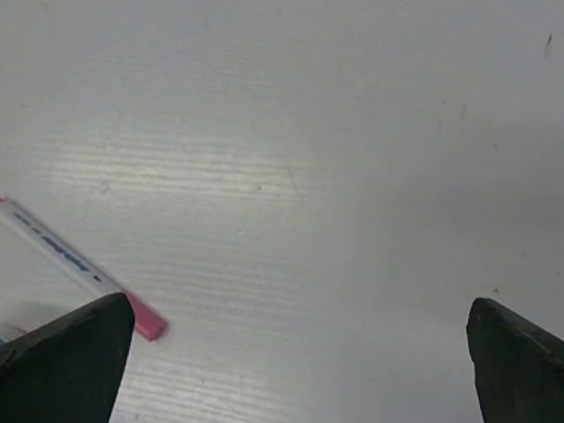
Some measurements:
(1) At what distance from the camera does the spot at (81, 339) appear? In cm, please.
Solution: 12.3 centimetres
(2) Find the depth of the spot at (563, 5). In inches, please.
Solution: 11.4 inches
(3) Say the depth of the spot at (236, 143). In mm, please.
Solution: 319 millimetres
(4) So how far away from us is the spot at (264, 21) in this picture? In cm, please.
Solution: 32.1 centimetres
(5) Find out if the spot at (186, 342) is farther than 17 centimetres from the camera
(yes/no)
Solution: Yes
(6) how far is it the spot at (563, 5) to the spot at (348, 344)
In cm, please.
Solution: 20.1 centimetres
